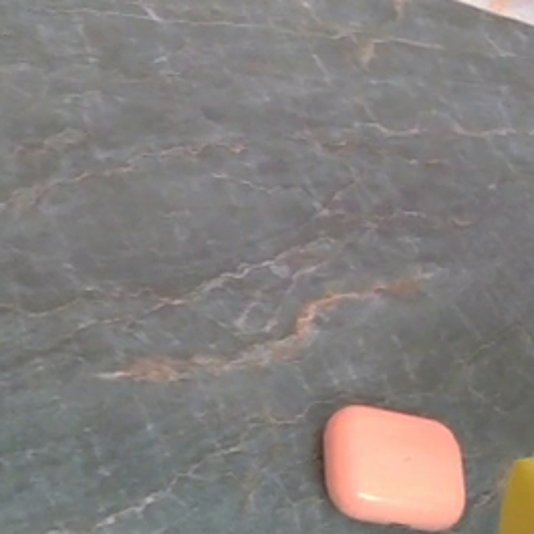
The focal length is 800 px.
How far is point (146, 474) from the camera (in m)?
0.291
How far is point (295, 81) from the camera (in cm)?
44.8
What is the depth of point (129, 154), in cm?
37.4
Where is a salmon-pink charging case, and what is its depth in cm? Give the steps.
Location: (393, 464)
Endpoints: (386, 522), (403, 413)
Apparent size = sqrt((403 - 386)^2 + (522 - 413)^2) = 110 px
Real size ≈ 4.3 cm
Depth = focal length * real size / apparent size = 800 * 4.3 / 110 = 31.3 cm
